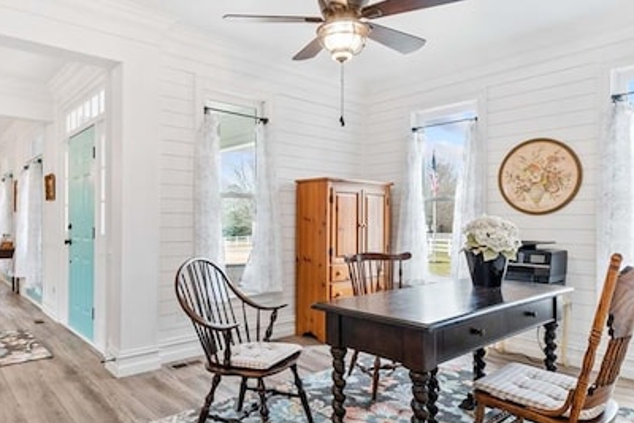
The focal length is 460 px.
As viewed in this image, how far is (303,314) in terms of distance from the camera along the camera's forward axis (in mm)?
4906

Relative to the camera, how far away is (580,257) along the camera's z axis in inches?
162

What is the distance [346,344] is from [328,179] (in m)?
2.74

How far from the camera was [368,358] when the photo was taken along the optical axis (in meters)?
4.15

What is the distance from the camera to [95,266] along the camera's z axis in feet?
14.1

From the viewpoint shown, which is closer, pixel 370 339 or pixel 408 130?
pixel 370 339

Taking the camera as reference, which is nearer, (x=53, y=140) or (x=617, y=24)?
(x=617, y=24)

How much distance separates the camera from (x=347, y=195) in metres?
4.89

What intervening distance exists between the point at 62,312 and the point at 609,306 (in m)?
5.31

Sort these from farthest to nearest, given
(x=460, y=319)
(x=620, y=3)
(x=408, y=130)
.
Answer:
(x=408, y=130) > (x=620, y=3) > (x=460, y=319)

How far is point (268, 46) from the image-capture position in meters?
4.57

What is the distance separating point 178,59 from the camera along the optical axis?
409cm

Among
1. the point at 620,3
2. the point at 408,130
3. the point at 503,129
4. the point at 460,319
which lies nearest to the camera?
the point at 460,319

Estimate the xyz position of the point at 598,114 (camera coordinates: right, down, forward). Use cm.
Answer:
(234, -81, 403)

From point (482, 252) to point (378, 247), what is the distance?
267 cm

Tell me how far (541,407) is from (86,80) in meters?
4.75

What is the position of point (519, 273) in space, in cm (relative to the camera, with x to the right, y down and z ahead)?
(168, 52, 397)

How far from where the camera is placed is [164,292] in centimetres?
399

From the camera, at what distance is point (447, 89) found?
5.02 metres

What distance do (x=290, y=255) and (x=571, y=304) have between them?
105 inches

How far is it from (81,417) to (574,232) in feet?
13.5

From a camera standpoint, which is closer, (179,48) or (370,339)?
(370,339)

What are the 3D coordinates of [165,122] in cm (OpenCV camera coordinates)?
(-135, -79, 399)
